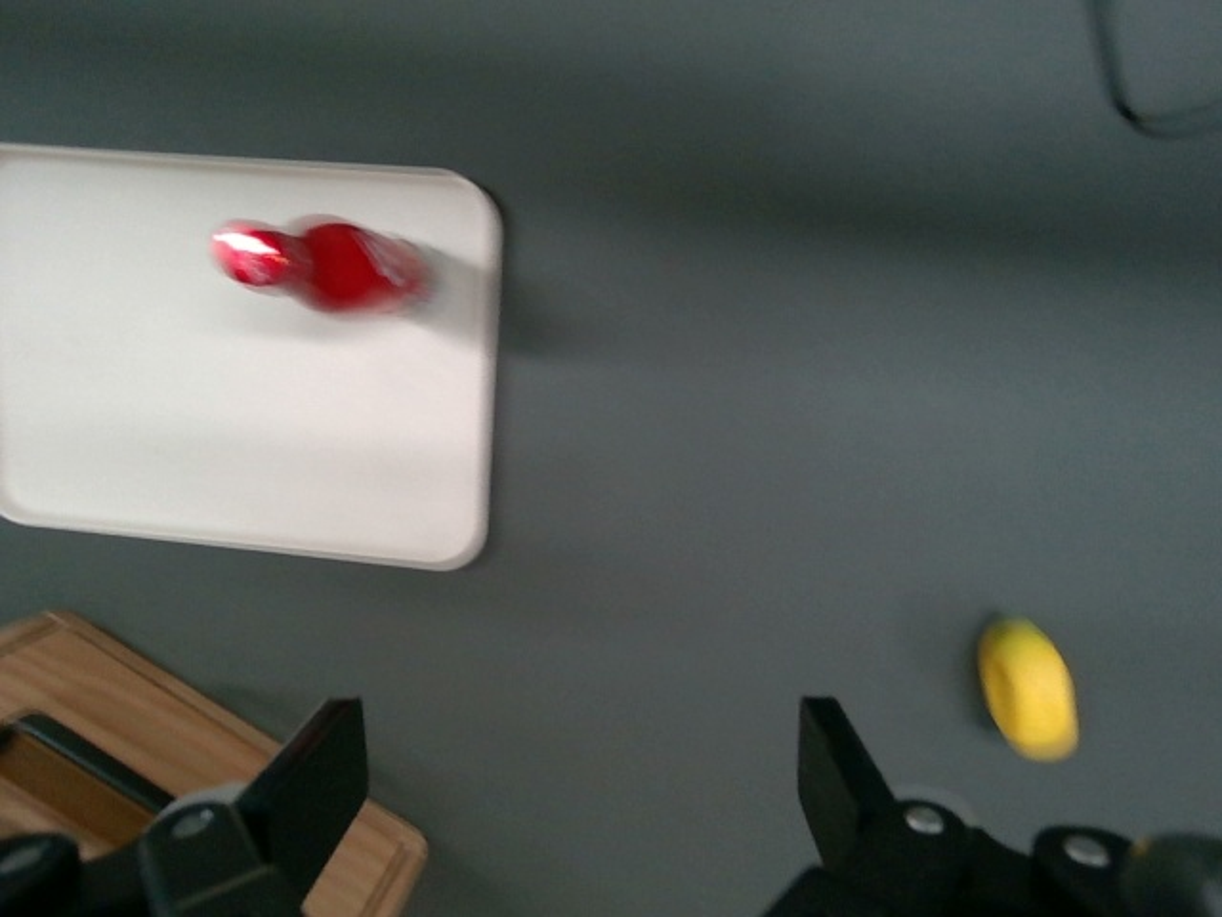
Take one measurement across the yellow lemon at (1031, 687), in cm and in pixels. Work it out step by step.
Actual size ~ 6.0 cm
Edge pixels: (981, 698), (1071, 680)
Apparent size = sqrt((1071 - 981)**2 + (698 - 680)**2) = 92 px
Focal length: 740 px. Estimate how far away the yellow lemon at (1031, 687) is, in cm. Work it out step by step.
Depth = focal length * actual size / apparent size = 740 * 6.0 / 92 = 48.3 cm
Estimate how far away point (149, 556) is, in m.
0.545
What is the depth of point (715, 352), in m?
0.496
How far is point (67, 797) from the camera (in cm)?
43.6
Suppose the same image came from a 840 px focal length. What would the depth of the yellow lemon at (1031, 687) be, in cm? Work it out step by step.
Depth = focal length * actual size / apparent size = 840 * 6.0 / 92 = 54.8 cm
